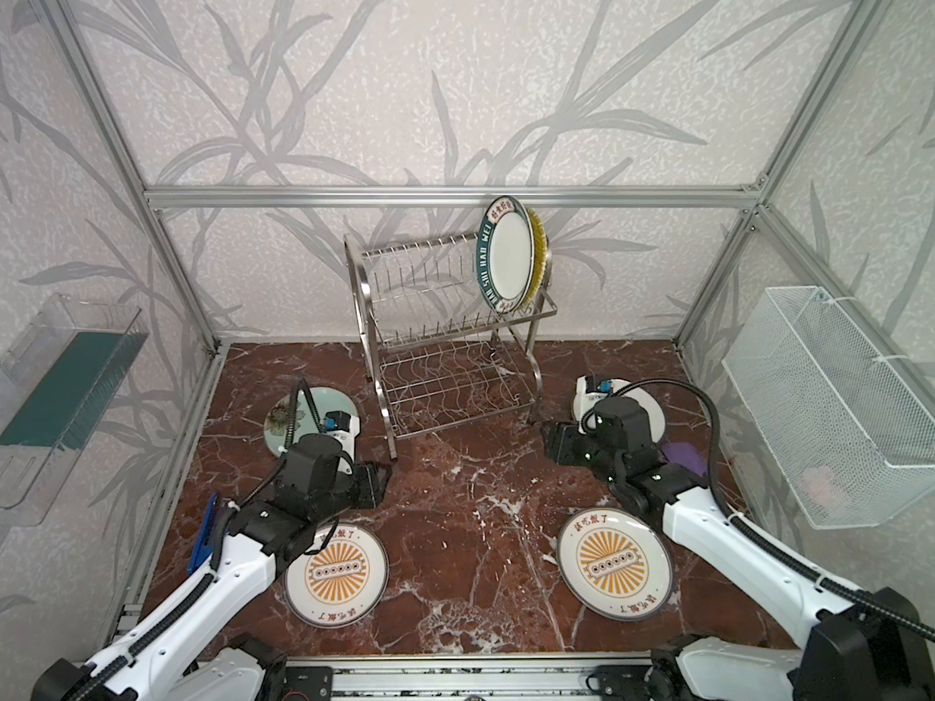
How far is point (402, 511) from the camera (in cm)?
95.1
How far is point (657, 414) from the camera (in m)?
1.070
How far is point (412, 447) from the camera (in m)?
1.042
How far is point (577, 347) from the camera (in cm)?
124.1
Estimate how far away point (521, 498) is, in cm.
96.9
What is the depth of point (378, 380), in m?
0.952
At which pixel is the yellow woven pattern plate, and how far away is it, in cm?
(543, 264), 80.8 cm
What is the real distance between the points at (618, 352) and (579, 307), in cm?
14.8
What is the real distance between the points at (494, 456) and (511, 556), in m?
0.211
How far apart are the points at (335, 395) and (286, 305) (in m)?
0.272
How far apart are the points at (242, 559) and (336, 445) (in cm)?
17.4
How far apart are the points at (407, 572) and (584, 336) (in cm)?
76.5
